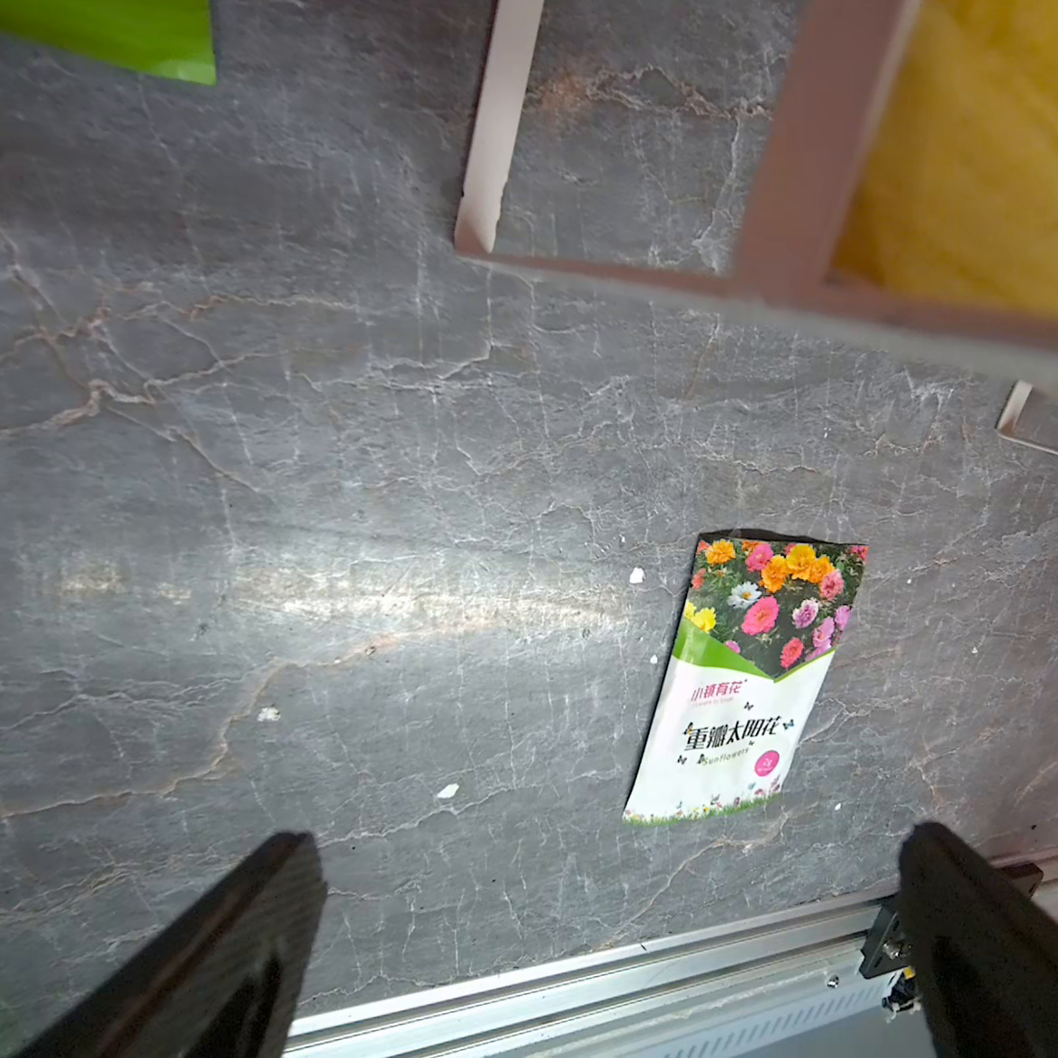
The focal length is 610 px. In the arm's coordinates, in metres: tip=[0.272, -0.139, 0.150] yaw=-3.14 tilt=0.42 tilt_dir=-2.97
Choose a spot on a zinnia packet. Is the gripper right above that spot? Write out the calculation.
Zinnia packet: at (773, 591)
Where the gripper would land: (447, 517)
Offset right in the picture: about 0.141 m
Offset up in the picture: about -0.056 m
Picture right, in the arm's axes = (cos(yaw), sin(yaw)) = (cos(-3.14), sin(-3.14)) = (-1.000, -0.002)
Picture up, in the arm's axes = (-sin(yaw), cos(yaw)) = (0.002, -1.000)
Move = offset right * picture right + offset up * picture up = 0.141 * (-1.000, -0.002) + (-0.056) * (0.002, -1.000) = (-0.141, 0.056) m
Goal = tip + move = (0.272, -0.139) + (-0.141, 0.056) = (0.131, -0.083) m
Distance to move = sqrt((-0.141)^2 + 0.056^2) = 0.152 m
Lined up (within 0.02 m)? 0.152 >= 0.02, so no
